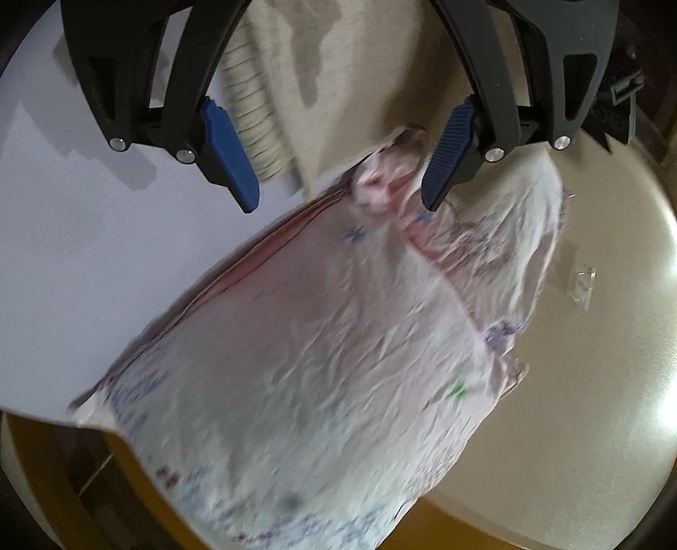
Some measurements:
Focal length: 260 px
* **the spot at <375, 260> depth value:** 26.3 cm.
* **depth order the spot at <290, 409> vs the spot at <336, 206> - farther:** The spot at <336, 206>.
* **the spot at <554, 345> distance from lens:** 38.6 cm.
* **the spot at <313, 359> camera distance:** 21.1 cm.
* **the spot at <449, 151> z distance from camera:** 8.0 cm.
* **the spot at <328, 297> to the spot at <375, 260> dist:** 6.4 cm.
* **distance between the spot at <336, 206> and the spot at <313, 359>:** 17.0 cm.
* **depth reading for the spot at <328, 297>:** 23.9 cm.
